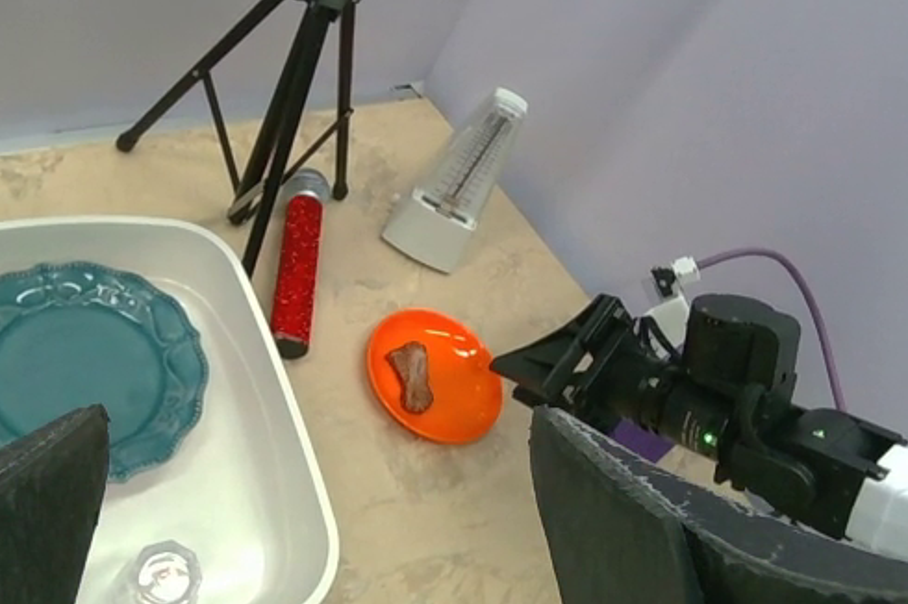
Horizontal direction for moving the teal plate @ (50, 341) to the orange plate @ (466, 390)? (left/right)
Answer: right
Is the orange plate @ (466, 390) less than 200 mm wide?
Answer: yes
